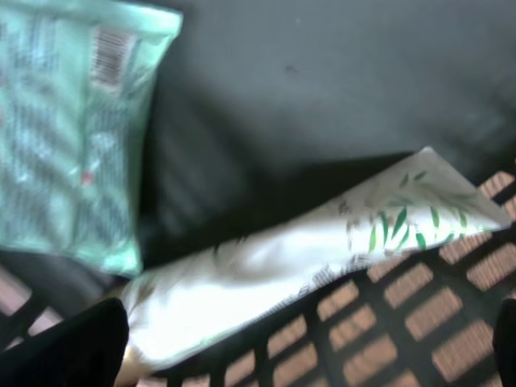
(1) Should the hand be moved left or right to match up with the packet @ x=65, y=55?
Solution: left
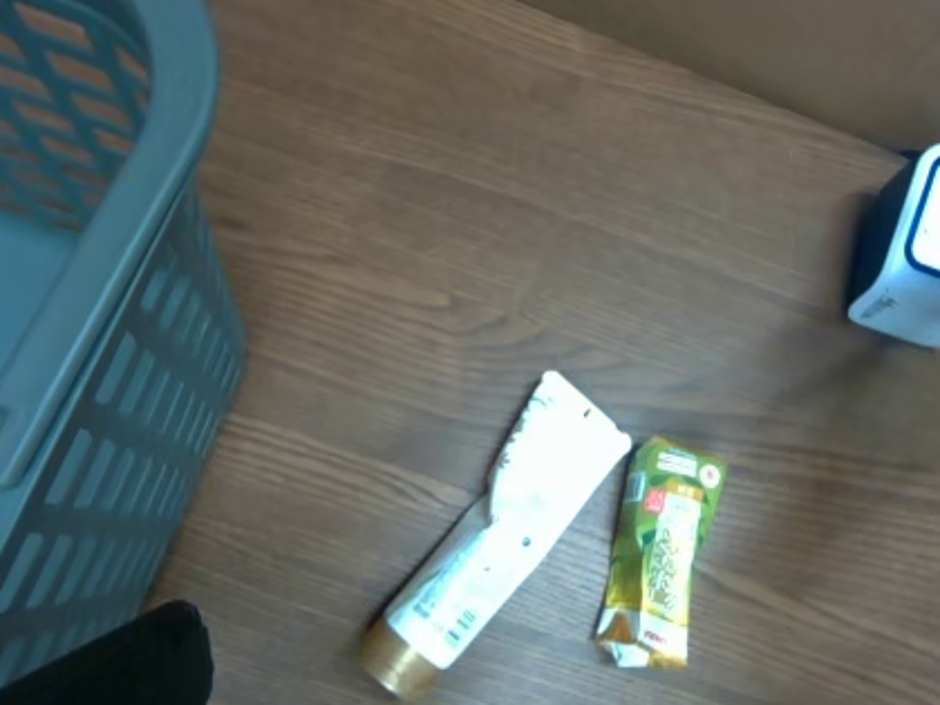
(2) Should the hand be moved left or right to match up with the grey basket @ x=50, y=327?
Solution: left
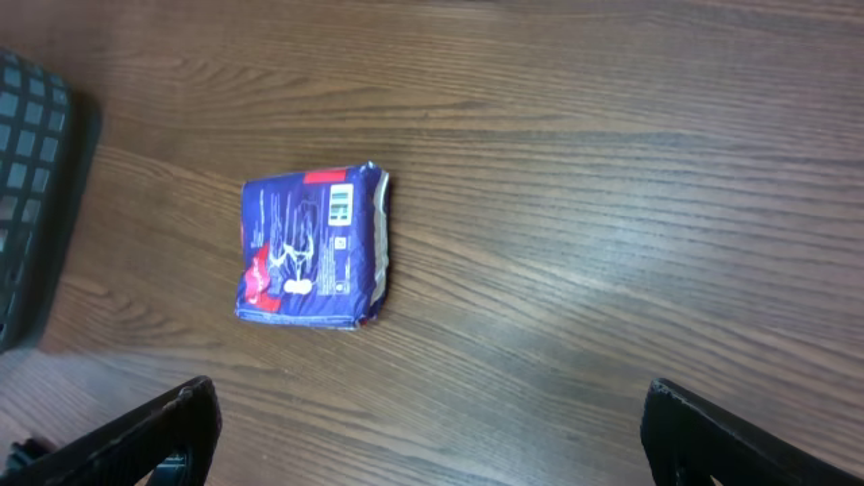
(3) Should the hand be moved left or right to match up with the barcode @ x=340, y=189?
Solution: left
